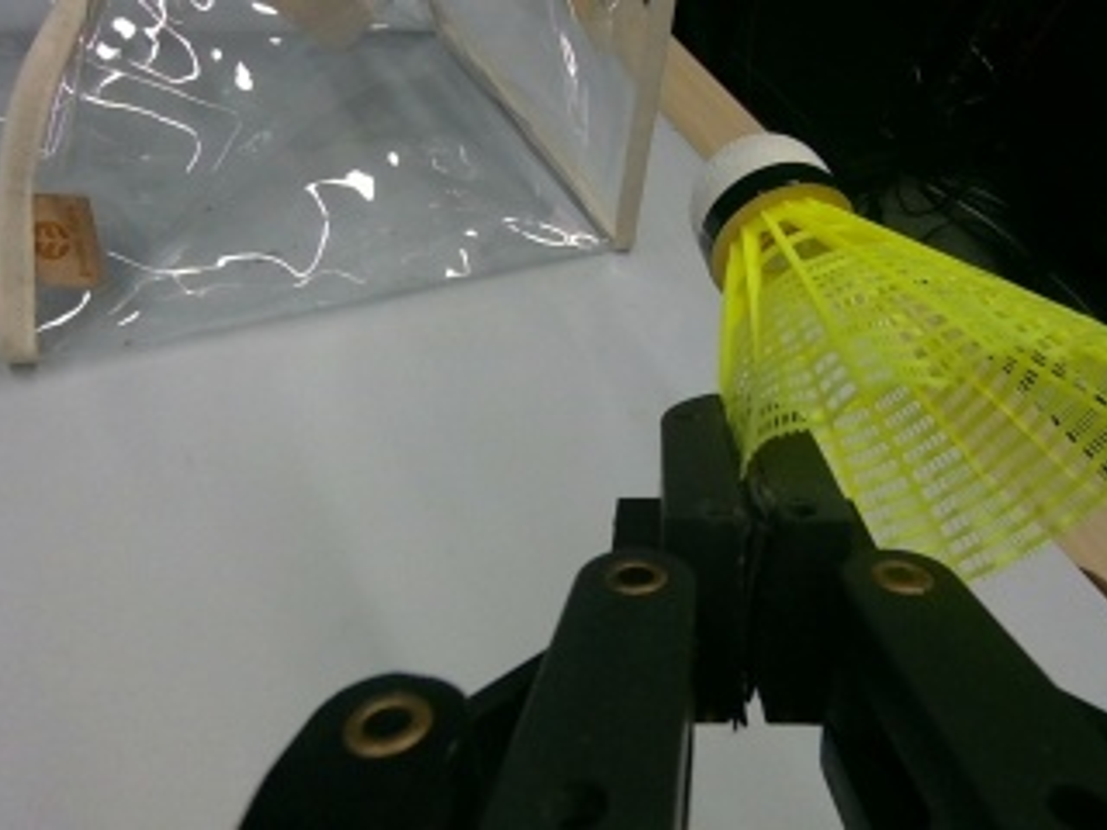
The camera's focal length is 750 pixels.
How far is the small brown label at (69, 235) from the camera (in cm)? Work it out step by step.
True span ≈ 3.0 cm
Edge pixels: (69, 195), (69, 285)
Apparent span = 285 − 195 = 90 px
Depth = focal length × true span ÷ apparent span = 750 × 3.0 ÷ 90 = 25.0 cm
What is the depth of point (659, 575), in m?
0.071
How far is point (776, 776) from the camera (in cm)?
24.0
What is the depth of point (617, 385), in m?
0.320
